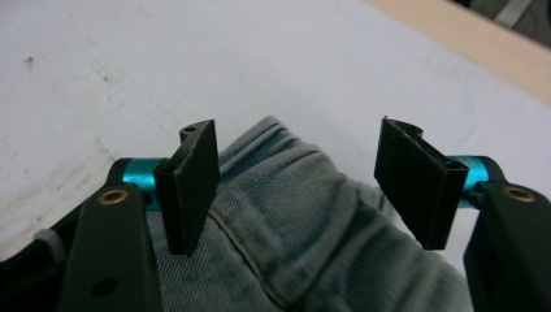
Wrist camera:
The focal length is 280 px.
Q1. Please verify whether the lens is less than 350 mm from point (443, 261).
A1. yes

Q2. Can you tell how far point (364, 233) is from the camera? Give it in mm. Digits only.
A2. 160

Q3. Straight-line distance, point (443, 261) to point (469, 104)? Give it in mm. Digits only.
A3. 118

Q4. 50 mm: is point (428, 226) farther than that from the camera?
A4. yes

